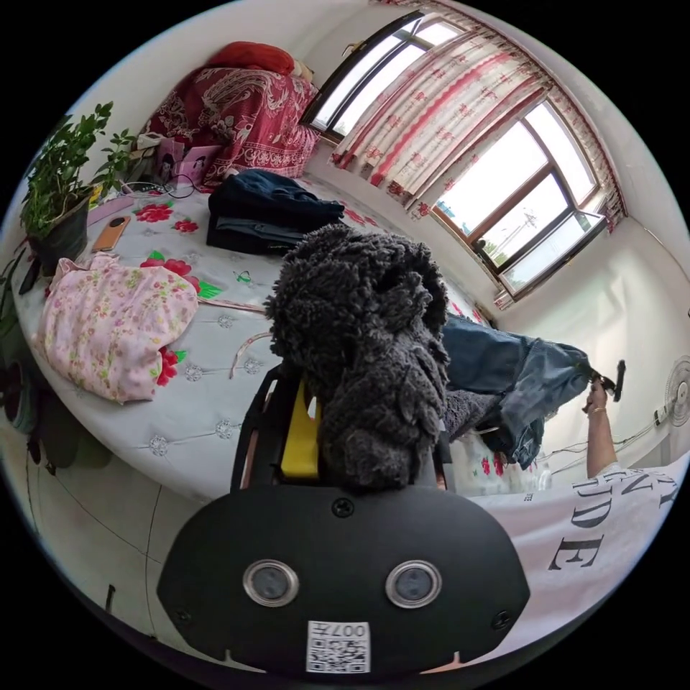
Checking: how far is the spot at 258,264 from my camera right now? No need to be exact. roughly 59 centimetres
Checking: how far is the spot at 229,419 from my camera right now? No need to be exact. roughly 34 centimetres
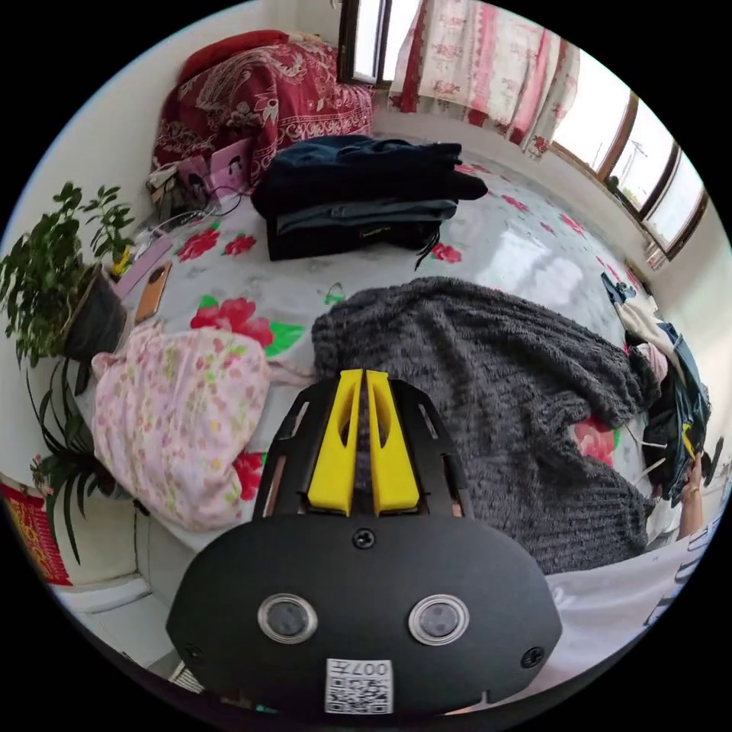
Checking: how far is the spot at 203,320 from my camera right now? No need to be exact. roughly 36 centimetres
Checking: how far is the spot at 241,428 from my camera right now? No need to be exact. roughly 25 centimetres
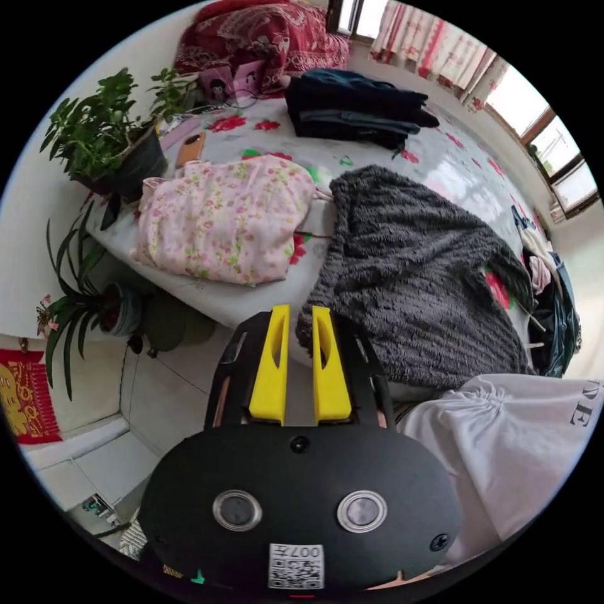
Checking: how far is the spot at 175,439 from my camera right now? No need to be exact. roughly 100 centimetres
Checking: how far is the spot at 231,301 from my camera right now? No need to be exact. roughly 34 centimetres
